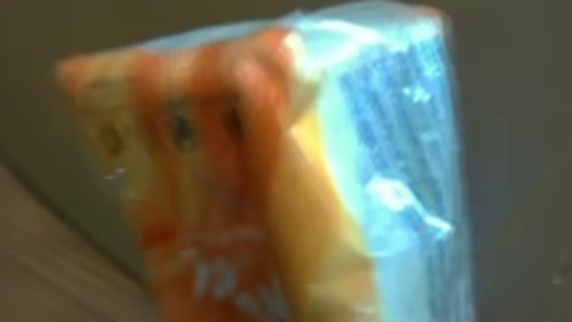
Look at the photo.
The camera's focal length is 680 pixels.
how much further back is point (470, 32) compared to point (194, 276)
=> Close to 201 mm.
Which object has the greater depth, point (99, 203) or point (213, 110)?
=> That's point (99, 203).
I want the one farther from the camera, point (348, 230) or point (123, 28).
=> I think point (123, 28).
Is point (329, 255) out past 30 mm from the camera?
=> yep
